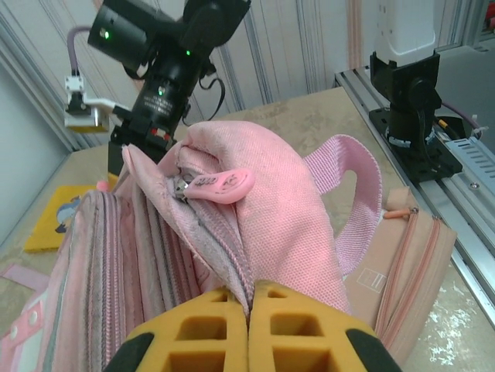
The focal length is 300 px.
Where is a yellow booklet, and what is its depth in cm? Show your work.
Location: (54, 222)
Endpoints: (36, 251), (78, 185)
Size in pixels = √((78 − 36)² + (251 − 185)²) = 78 px
Actual size ≈ 14.9 cm
Depth = focal length × actual size / size in pixels = 300 × 14.9 / 78 = 57.3 cm
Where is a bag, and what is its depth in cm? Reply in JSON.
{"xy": [229, 212], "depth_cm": 9.1}
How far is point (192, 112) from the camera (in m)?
0.800
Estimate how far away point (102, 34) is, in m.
0.318
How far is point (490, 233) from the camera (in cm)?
34.5
